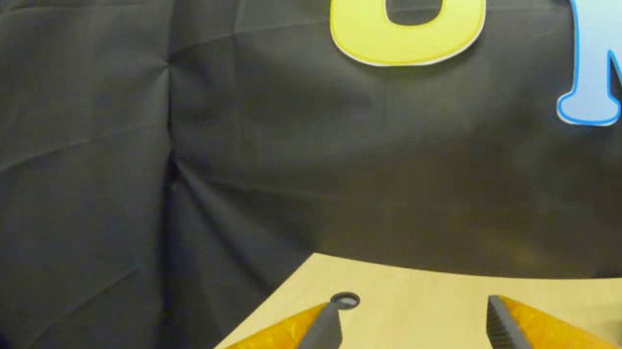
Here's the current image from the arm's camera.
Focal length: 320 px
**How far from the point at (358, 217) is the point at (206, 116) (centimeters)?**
The distance is about 50.0 centimeters.

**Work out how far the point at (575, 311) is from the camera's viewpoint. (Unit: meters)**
I'd say 0.391 meters.

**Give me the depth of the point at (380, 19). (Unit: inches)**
It's 20.7 inches away.

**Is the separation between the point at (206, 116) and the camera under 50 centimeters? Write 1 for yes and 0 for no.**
0

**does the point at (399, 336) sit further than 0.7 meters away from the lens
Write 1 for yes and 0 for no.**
0

